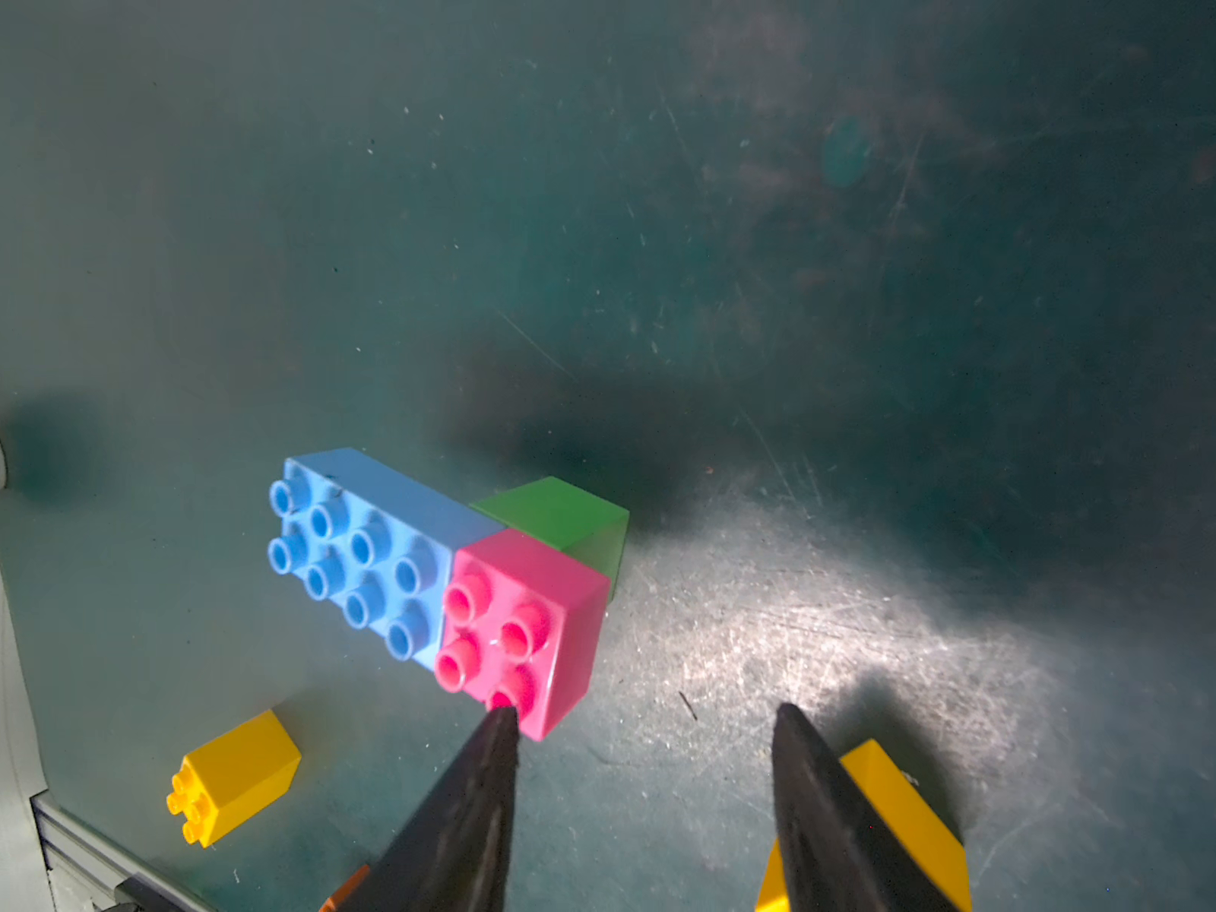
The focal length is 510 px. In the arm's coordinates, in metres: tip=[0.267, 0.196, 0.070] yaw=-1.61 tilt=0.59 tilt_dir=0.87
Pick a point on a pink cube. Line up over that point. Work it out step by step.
Pink cube: at (524, 603)
Spot straight below the gripper: (734, 608)
Gap right in the image ≈ -0.030 m
Gap up in the image ≈ 0.017 m
Image right, in the arm's axes = (cos(yaw), sin(yaw)) = (cos(-1.61), sin(-1.61)) = (-0.039, -0.999)
Image up, in the arm's axes = (-sin(yaw), cos(yaw)) = (0.999, -0.039)
Move = gap right × image right + gap up × image up = -0.030 × (-0.039, -0.999) + 0.017 × (0.999, -0.039) = (0.018, 0.029) m
Target = tip + move = (0.267, 0.196) + (0.018, 0.029) = (0.285, 0.225) m
Distance to move = √(0.018² + 0.029²) = 0.034 m
Lined up already (within 0.02 m)? 0.034 ≥ 0.02, so no
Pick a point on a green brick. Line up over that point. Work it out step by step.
Green brick: at (549, 508)
Spot straight below the gripper: (734, 608)
Gap right in the image ≈ -0.050 m
Gap up in the image ≈ 0.027 m
Image right, in the arm's axes = (cos(yaw), sin(yaw)) = (cos(-1.61), sin(-1.61)) = (-0.039, -0.999)
Image up, in the arm's axes = (-sin(yaw), cos(yaw)) = (0.999, -0.039)
Move = gap right × image right + gap up × image up = -0.050 × (-0.039, -0.999) + 0.027 × (0.999, -0.039) = (0.029, 0.049) m
Target = tip + move = (0.267, 0.196) + (0.029, 0.049) = (0.296, 0.245) m
Distance to move = √(0.029² + 0.049²) = 0.057 m
Lined up already (within 0.02 m)? 0.057 ≥ 0.02, so no
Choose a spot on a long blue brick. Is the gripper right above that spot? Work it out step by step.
Long blue brick: at (372, 539)
Spot straight below the gripper: (734, 608)
Gap right in the image ≈ -0.071 m
Gap up in the image ≈ 0.026 m
Image right, in the arm's axes = (cos(yaw), sin(yaw)) = (cos(-1.61), sin(-1.61)) = (-0.039, -0.999)
Image up, in the arm's axes = (-sin(yaw), cos(yaw)) = (0.999, -0.039)
Move = gap right × image right + gap up × image up = -0.071 × (-0.039, -0.999) + 0.026 × (0.999, -0.039) = (0.029, 0.070) m
Target = tip + move = (0.267, 0.196) + (0.029, 0.070) = (0.296, 0.266) m
Distance to move = √(0.029² + 0.070²) = 0.076 m
Lined up (within 0.02 m)? 0.076 ≥ 0.02, so no
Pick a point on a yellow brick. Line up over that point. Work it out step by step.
Yellow brick: at (235, 774)
Spot straight below the gripper: (734, 608)
Gap right in the image ≈ -0.242 m
Gap up in the image ≈ -0.121 m
Image right, in the arm's axes = (cos(yaw), sin(yaw)) = (cos(-1.61), sin(-1.61)) = (-0.039, -0.999)
Image up, in the arm's axes = (-sin(yaw), cos(yaw)) = (0.999, -0.039)
Move = gap right × image right + gap up × image up = -0.242 × (-0.039, -0.999) + (-0.121) × (0.999, -0.039) = (-0.111, 0.246) m
Target = tip + move = (0.267, 0.196) + (-0.111, 0.246) = (0.156, 0.442) m
Distance to move = √((-0.111)² + 0.246²) = 0.270 m
Lined up already (within 0.02 m)? 0.270 ≥ 0.02, so no
